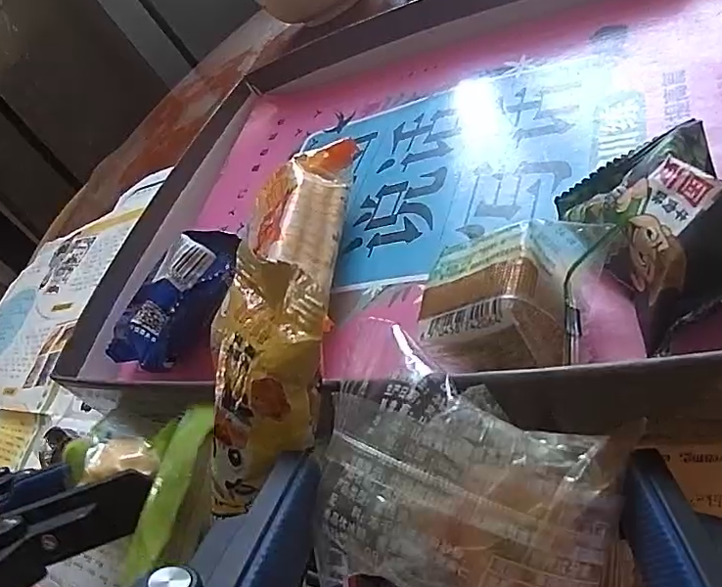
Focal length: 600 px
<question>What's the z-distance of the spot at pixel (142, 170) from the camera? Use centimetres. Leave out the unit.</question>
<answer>52.3</answer>
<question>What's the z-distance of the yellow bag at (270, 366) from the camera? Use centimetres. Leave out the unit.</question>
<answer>12.3</answer>
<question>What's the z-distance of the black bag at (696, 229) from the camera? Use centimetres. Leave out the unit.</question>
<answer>11.4</answer>
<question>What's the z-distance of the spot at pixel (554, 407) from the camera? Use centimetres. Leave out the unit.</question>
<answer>12.4</answer>
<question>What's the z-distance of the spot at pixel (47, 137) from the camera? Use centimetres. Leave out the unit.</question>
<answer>116.9</answer>
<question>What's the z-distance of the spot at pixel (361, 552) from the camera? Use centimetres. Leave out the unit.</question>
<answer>11.3</answer>
